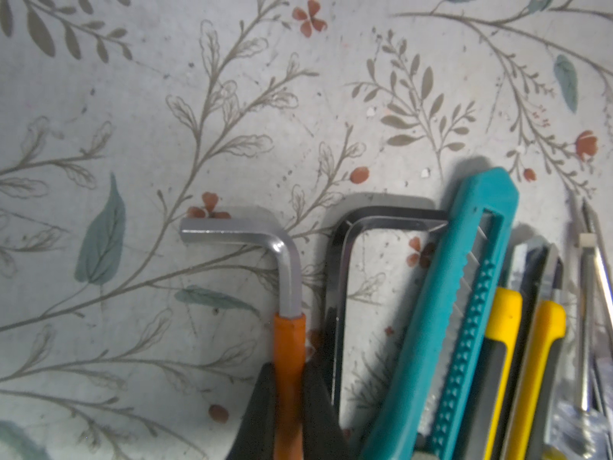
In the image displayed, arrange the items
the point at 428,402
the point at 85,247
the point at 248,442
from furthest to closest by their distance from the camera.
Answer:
the point at 428,402 > the point at 85,247 > the point at 248,442

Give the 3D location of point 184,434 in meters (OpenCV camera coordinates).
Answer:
(-0.045, 0.070, 0.091)

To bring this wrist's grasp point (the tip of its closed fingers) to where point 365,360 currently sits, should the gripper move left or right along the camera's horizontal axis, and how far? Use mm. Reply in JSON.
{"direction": "right", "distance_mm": 31}

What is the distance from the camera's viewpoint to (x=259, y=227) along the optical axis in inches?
3.45

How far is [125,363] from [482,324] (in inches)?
5.16

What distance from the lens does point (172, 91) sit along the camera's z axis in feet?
0.281

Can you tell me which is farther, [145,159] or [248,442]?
[145,159]

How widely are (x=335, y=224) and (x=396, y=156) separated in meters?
0.035

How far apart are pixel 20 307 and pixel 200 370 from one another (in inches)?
2.47

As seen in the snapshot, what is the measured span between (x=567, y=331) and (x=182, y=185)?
174mm

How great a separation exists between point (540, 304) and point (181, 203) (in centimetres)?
14.3

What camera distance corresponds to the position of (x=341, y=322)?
0.098m

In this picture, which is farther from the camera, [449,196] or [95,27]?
[449,196]

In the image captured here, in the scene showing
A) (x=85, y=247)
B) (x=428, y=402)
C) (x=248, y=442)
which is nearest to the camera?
(x=248, y=442)

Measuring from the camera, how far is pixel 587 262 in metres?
0.122

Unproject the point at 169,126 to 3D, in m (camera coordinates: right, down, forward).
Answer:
(-0.048, -0.033, 0.086)

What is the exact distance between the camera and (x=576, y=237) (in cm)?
12.2

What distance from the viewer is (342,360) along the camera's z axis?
0.099 metres

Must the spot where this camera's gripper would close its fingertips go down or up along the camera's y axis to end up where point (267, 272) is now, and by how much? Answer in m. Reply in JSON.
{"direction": "up", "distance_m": 0.036}

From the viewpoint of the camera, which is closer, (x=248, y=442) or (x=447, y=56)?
(x=248, y=442)

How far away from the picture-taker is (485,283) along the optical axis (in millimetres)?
103

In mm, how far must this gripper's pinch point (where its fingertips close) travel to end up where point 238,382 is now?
18

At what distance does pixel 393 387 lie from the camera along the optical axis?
0.323ft

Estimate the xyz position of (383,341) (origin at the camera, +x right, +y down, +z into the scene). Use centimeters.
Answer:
(3.0, 4.2, 10.6)

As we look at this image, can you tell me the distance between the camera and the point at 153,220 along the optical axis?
86 mm

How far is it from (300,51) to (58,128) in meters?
0.086

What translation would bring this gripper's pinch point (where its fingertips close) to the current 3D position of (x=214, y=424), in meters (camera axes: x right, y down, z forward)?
(-0.027, 0.017, 0.000)
